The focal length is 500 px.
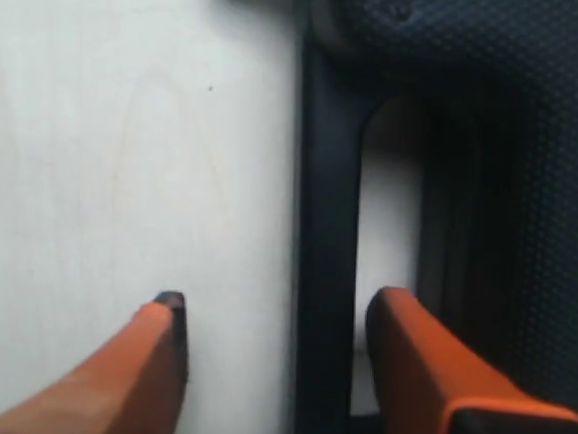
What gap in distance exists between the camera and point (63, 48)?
0.130 meters

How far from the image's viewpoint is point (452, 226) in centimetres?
12.3

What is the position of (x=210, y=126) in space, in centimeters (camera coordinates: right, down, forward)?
(-2.1, -2.5, 13.6)

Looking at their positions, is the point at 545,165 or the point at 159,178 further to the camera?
the point at 159,178

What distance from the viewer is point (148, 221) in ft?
0.461

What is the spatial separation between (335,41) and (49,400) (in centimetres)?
7.5

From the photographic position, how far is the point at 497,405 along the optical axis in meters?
0.074

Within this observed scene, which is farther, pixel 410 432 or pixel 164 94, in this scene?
pixel 164 94

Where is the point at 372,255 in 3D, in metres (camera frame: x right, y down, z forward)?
(0.023, 0.011, 0.142)

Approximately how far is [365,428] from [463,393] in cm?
7.9

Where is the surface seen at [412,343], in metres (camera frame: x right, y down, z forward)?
(0.022, 0.023, 0.094)

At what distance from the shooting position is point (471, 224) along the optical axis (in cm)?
11.2

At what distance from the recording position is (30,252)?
0.140 meters

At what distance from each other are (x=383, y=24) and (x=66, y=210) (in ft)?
0.322

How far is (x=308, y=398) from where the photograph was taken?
0.395 ft

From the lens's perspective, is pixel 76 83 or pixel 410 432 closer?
pixel 410 432

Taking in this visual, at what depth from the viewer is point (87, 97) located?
0.133m

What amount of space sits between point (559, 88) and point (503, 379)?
5.3 centimetres

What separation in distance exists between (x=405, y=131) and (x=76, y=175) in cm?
9.0

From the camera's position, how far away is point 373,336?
0.121 m

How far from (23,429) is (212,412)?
9.2 cm
